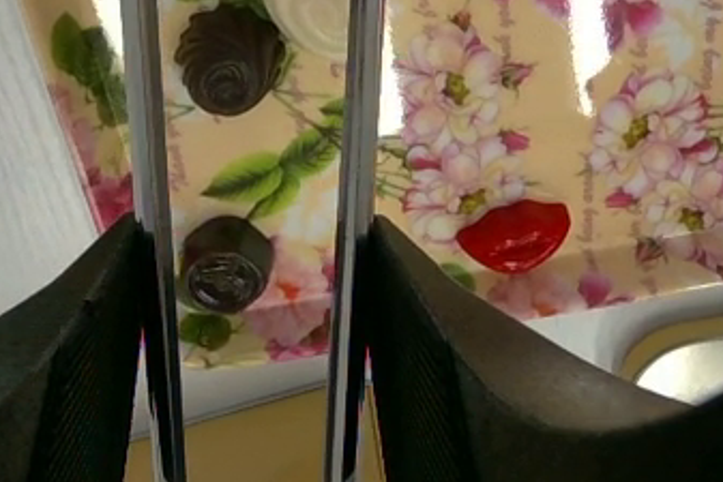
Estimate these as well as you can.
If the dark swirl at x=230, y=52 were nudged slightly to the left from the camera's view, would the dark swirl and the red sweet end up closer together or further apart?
further apart
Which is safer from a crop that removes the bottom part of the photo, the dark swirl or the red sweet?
the dark swirl
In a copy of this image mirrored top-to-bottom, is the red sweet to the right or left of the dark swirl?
right
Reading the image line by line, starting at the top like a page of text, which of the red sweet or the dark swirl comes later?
the red sweet
